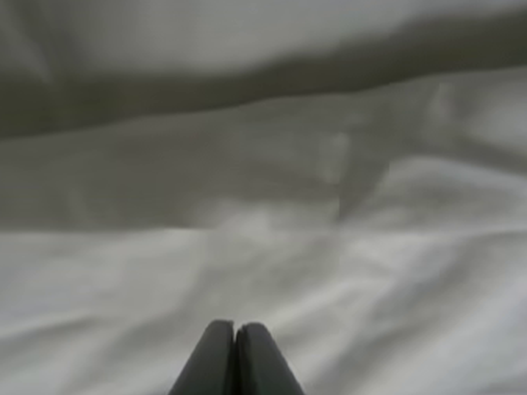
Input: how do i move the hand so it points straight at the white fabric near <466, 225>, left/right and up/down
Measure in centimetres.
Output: right by 5.8, then up by 0.5
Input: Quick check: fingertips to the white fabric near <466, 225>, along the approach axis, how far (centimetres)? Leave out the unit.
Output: 3.7
